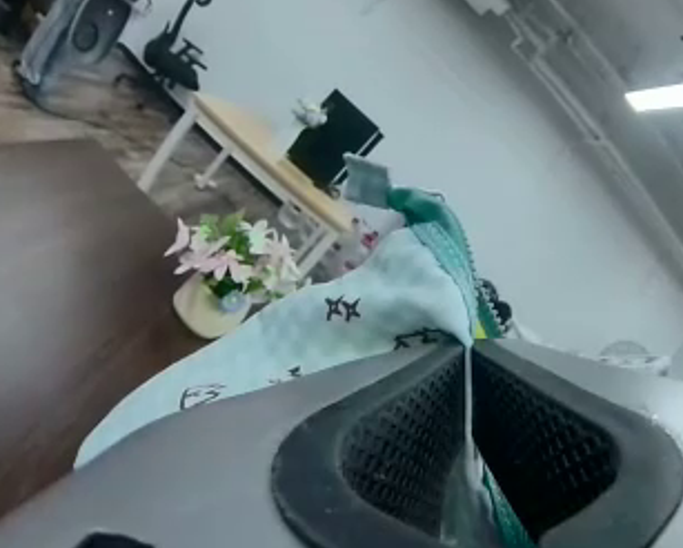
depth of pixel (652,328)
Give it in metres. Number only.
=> 3.85
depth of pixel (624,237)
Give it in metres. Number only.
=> 3.36
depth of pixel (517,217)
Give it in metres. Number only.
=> 3.39
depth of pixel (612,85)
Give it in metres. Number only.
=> 2.42
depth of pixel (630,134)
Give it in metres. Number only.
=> 2.70
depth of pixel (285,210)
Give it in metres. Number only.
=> 3.33
